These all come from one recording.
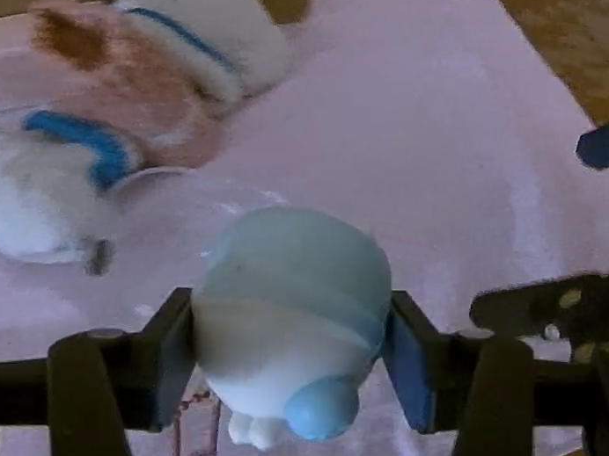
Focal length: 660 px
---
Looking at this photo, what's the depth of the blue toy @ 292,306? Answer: 124 mm
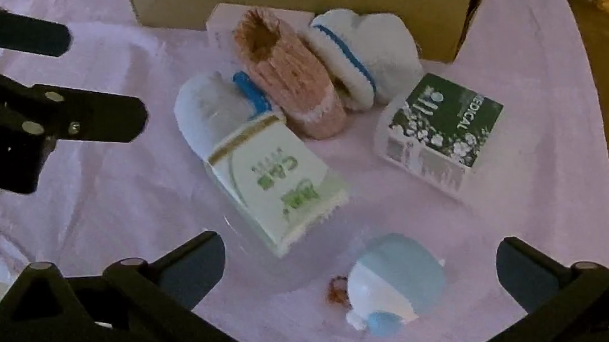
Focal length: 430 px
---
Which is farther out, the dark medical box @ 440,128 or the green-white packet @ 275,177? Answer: The dark medical box
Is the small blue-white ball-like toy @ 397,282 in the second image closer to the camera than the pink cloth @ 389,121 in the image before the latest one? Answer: Yes
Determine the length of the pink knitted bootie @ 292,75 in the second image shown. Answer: 94 mm
